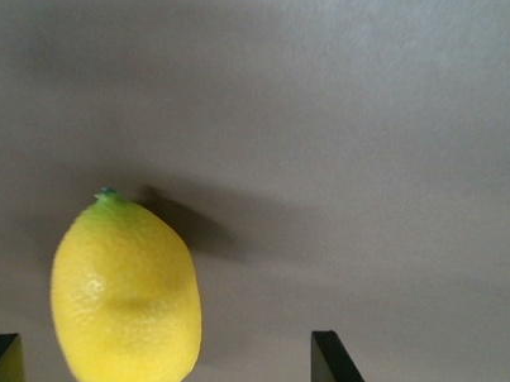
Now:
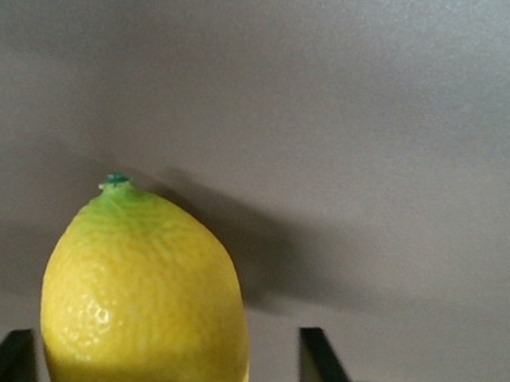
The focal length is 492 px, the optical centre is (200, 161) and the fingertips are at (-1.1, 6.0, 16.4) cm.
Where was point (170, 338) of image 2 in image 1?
[145, 296]
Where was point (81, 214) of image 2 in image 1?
[82, 215]
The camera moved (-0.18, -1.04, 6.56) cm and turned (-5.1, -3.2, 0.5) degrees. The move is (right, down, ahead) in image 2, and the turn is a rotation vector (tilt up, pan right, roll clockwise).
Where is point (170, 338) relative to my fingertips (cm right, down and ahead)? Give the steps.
Match in image 1: (145, 296)
Lens distortion: small
Corrected for the turn = (145, 296) rotated by (5.1, 3.2, -0.5) degrees = (174, 250)
Parallax in y = 250 - 338 = -88 px
Pixels from centre = 250 - 161 = 89 px
Depth = (focal length * move down - pixels from centre * move ahead) / parallax = (492 * (-1.04) - 89 * 6.56) / (-88) = (-511.68 - 583.84) / (-88) = -1095.52 / (-88) = 12.4 cm
Right of the camera = (x - centre x) * depth / focal length = (170 - 200) * 12.4 / 492 = -0.8 cm
Down from the camera = (y - centre y) * depth / focal length = (338 - 161) * 12.4 / 492 = 4.5 cm
Offset = (right, down, depth) - fingertips = (-0.8, 4.5, 12.4) - (-1.1, 6.0, 16.4) = (0.3, -1.5, -4.0) cm
Between the fingers? no
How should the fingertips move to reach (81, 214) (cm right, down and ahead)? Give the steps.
Match in image 1: (82, 215)
Lens distortion: small
Corrected for the turn = (82, 215) rotated by (5.1, 3.2, -0.5) degrees = (112, 172)
Parallax in y = 172 - 214 = -42 px
Pixels from centre = 172 - 161 = 11 px
Depth = (focal length * move down - pixels from centre * move ahead) / parallax = (492 * (-1.04) - 11 * 6.56) / (-42) = (-511.68 - 72.16) / (-42) = -583.84 / (-42) = 13.9 cm
Right of the camera = (x - centre x) * depth / focal length = (81 - 200) * 13.9 / 492 = -3.4 cm
Down from the camera = (y - centre y) * depth / focal length = (214 - 161) * 13.9 / 492 = 1.5 cm
Offset = (right, down, depth) - fingertips = (-3.4, 1.5, 13.9) - (-1.1, 6.0, 16.4) = (-2.3, -4.5, -2.5) cm
Between the fingers? no
